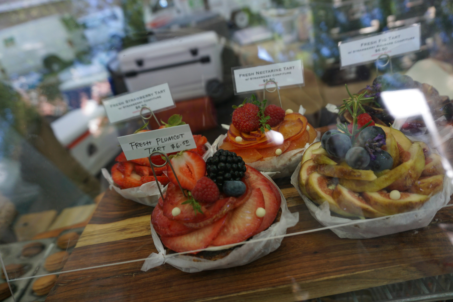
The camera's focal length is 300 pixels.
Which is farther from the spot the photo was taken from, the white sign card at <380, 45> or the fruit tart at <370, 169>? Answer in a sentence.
Of the white sign card at <380, 45> and the fruit tart at <370, 169>, the one sitting further away is the white sign card.
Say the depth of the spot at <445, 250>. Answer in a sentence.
From where the picture was taken, the spot at <445, 250> is about 8.4 in away.
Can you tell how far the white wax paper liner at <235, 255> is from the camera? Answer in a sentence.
The white wax paper liner at <235, 255> has a depth from the camera of 8.5 in.
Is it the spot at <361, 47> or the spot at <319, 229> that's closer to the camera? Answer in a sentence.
Comparing the spot at <361, 47> and the spot at <319, 229>, the smaller distance from the camera belongs to the spot at <319, 229>.
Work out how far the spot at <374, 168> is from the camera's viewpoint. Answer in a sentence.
The distance from the camera to the spot at <374, 168> is 8.5 in.
